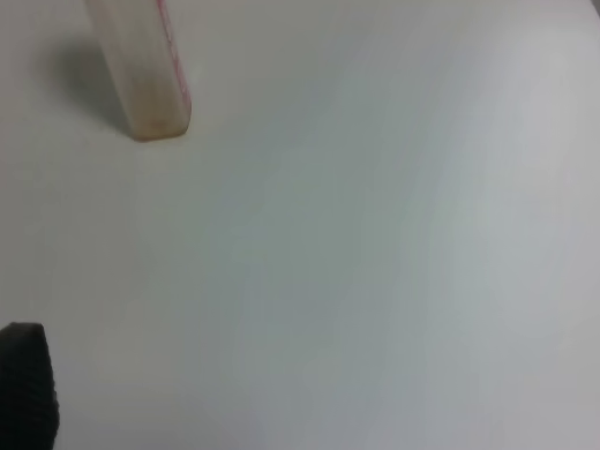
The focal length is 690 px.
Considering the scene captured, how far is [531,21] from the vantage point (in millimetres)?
528

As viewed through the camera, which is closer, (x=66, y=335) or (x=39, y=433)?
(x=39, y=433)

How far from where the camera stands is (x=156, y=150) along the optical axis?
0.46m

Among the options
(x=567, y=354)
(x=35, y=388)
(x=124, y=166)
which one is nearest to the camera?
(x=35, y=388)

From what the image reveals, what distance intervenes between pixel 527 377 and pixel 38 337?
292mm

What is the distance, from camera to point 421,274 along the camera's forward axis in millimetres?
394

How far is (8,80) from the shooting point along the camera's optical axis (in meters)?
0.51

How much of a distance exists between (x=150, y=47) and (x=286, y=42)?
14.9 centimetres

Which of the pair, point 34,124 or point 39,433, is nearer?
point 39,433

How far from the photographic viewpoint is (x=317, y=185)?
43.8 cm

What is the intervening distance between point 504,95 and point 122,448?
331mm

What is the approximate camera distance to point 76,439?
1.135 ft

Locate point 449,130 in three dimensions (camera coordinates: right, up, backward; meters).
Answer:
(0.100, 0.063, -0.461)

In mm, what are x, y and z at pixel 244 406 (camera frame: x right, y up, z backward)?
(-28, -91, -352)

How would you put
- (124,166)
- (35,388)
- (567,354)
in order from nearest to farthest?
(35,388) < (567,354) < (124,166)

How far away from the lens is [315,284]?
0.39 meters

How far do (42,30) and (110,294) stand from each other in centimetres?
25.9

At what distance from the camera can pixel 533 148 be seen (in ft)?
1.47

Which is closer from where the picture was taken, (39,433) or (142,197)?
(39,433)

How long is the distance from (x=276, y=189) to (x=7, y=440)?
337mm

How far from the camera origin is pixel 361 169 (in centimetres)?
44.4

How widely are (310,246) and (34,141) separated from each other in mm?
206

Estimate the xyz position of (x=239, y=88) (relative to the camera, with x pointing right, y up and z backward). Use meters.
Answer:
(-0.043, 0.098, -0.496)
